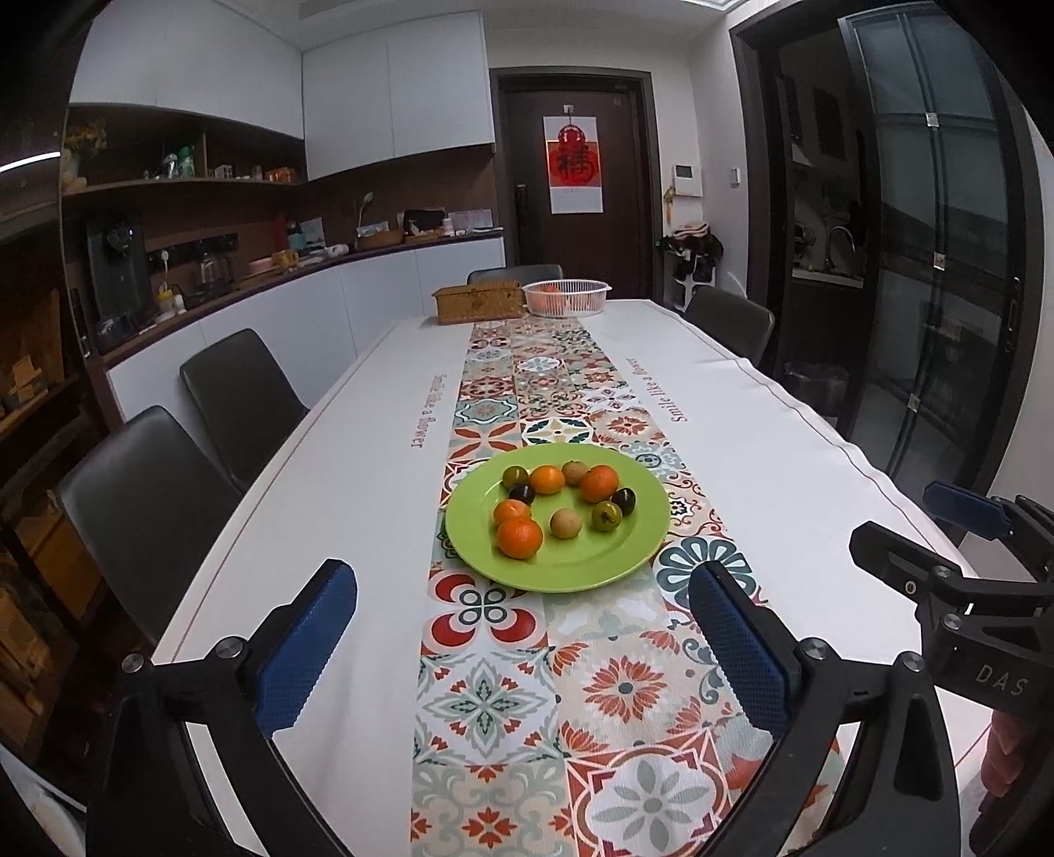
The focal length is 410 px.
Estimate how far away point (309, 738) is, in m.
0.21
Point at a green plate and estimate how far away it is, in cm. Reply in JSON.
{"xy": [591, 560], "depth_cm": 34.1}
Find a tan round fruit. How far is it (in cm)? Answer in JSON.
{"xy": [565, 522], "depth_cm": 36.5}
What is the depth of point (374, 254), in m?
1.86
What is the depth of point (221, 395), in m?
0.88
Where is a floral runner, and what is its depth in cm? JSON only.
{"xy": [583, 724], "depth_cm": 22.3}
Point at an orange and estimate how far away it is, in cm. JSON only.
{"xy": [521, 534], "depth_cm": 34.0}
